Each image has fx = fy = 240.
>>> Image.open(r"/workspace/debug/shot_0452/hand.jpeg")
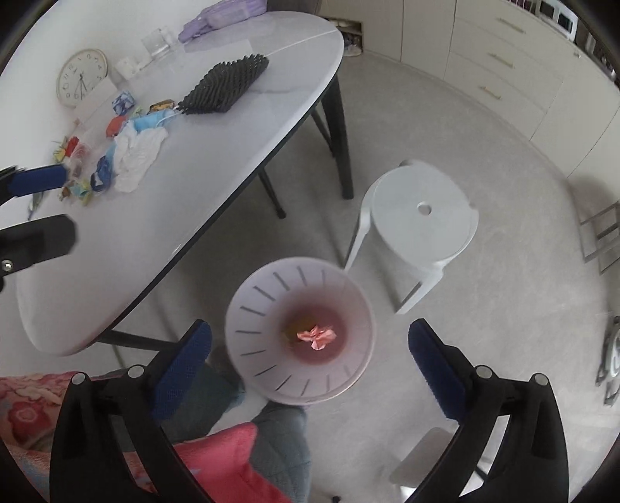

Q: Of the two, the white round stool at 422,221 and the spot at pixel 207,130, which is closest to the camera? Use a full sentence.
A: Comparing how far the white round stool at 422,221 and the spot at pixel 207,130 are from the camera, the nearer is the spot at pixel 207,130.
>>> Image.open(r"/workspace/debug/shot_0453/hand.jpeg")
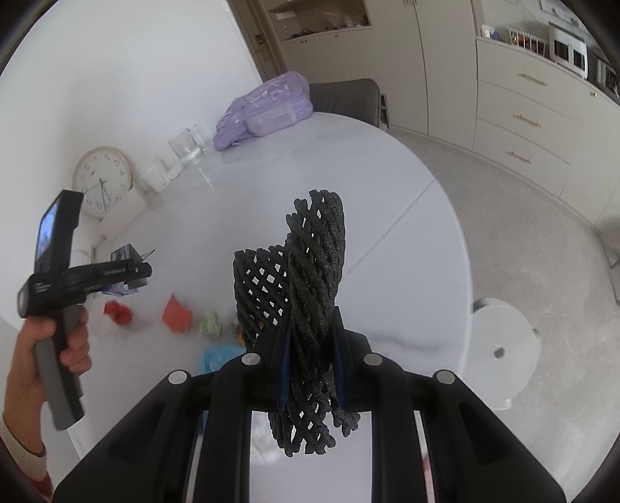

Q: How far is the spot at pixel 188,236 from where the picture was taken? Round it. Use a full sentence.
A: From where the picture was taken, the spot at pixel 188,236 is about 0.47 metres away.
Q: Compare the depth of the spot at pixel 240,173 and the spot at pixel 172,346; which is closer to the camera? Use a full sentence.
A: The nearer to the camera, of the spot at pixel 240,173 and the spot at pixel 172,346, is the spot at pixel 172,346.
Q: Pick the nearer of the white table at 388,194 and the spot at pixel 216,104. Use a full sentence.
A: In the comparison between the white table at 388,194 and the spot at pixel 216,104, the closer to the camera is the white table at 388,194.
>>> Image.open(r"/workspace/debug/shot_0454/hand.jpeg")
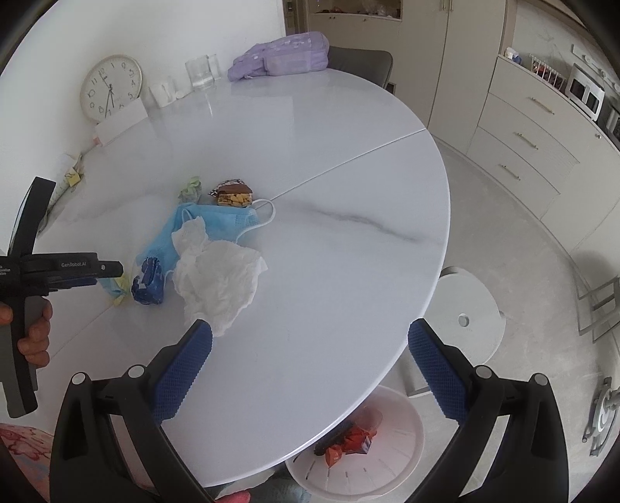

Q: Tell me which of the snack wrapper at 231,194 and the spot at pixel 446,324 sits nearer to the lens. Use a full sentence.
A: Out of the snack wrapper at 231,194 and the spot at pixel 446,324, closest to the camera is the snack wrapper at 231,194.
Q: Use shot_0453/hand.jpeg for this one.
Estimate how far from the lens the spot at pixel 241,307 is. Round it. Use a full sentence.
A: Looking through the camera, the spot at pixel 241,307 is about 0.16 metres away.
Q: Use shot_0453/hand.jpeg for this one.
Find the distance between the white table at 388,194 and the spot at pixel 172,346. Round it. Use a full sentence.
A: distance from the white table at 388,194 to the spot at pixel 172,346 is roughly 0.44 metres
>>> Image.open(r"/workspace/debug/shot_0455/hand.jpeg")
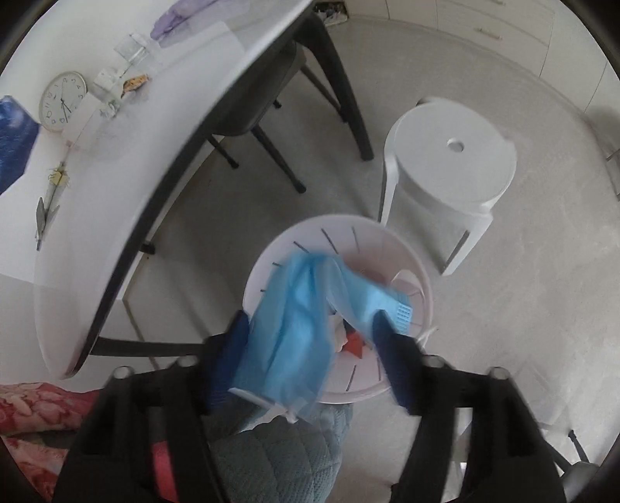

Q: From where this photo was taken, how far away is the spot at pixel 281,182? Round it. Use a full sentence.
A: Relative to the camera, the spot at pixel 281,182 sits at a depth of 0.99 metres.
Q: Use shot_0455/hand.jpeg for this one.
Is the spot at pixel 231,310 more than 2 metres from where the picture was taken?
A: no
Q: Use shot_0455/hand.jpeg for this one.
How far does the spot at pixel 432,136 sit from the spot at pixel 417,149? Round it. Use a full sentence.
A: The spot at pixel 417,149 and the spot at pixel 432,136 are 0.05 metres apart.
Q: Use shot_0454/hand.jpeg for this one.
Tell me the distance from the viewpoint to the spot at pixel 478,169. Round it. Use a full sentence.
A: The distance between the camera and the spot at pixel 478,169 comes out to 1.42 metres.
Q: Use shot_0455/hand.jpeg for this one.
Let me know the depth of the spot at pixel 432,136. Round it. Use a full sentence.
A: The spot at pixel 432,136 sits 0.39 metres from the camera.
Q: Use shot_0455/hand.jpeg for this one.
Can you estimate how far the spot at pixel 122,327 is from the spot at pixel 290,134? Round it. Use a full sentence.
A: Going straight from the spot at pixel 290,134 to the spot at pixel 122,327 covers 1.38 metres.
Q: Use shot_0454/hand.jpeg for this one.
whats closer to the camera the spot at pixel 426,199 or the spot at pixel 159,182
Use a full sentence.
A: The spot at pixel 426,199 and the spot at pixel 159,182 differ in depth, and the closer of them is the spot at pixel 426,199.
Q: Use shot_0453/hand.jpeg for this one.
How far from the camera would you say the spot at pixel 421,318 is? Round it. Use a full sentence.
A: Along the camera's viewing axis, the spot at pixel 421,318 is 0.25 metres out.
